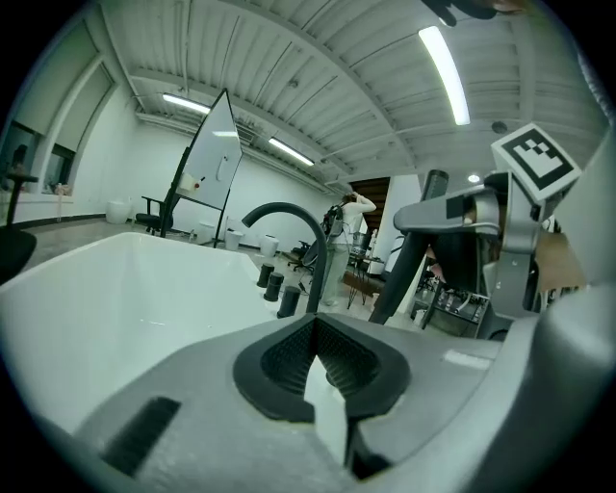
Determine the additional camera distance of point (347, 166) over point (410, 304).

Approximately 4.6 feet.

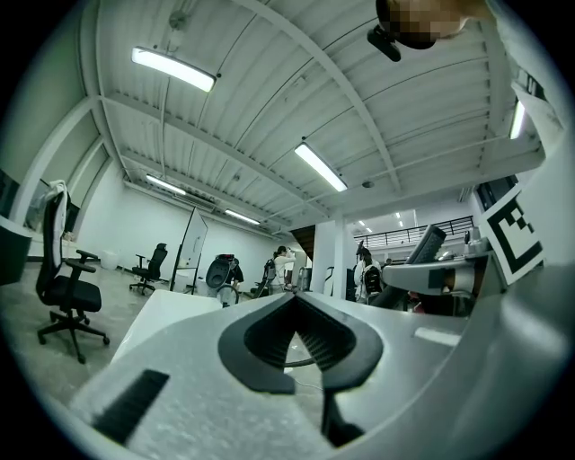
Determine the additional camera distance of point (301, 229) over point (177, 278).

Approximately 6.6 feet.

